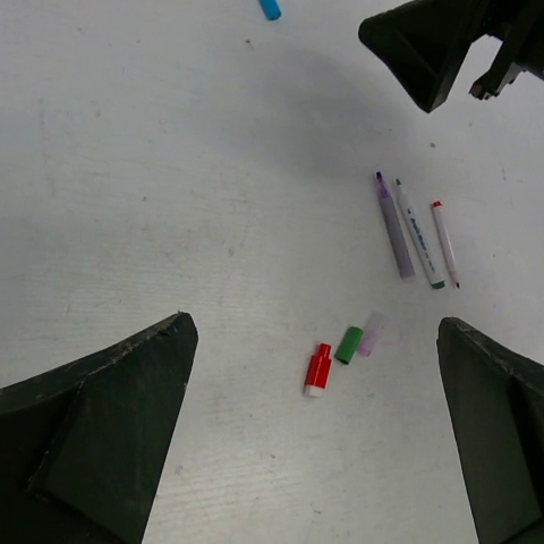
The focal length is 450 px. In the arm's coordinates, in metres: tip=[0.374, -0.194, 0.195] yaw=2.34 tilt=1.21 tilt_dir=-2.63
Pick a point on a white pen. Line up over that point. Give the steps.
White pen: at (408, 210)
Where the gripper would land: (177, 356)
Offset right in the image ≈ 0.199 m
Offset up in the image ≈ 0.143 m
Image right, in the arm's axes = (cos(yaw), sin(yaw)) = (cos(2.34), sin(2.34)) = (-0.696, 0.718)
Image up, in the arm's axes = (-sin(yaw), cos(yaw)) = (-0.718, -0.696)
Move = offset right × image right + offset up × image up = 0.199 × (-0.696, 0.718) + 0.143 × (-0.718, -0.696) = (-0.241, 0.043) m
Target = tip + move = (0.374, -0.194) + (-0.241, 0.043) = (0.133, -0.151) m
Distance to move = √((-0.241)² + 0.043²) = 0.245 m
Lined up already (within 0.02 m)? 0.245 ≥ 0.02, so no
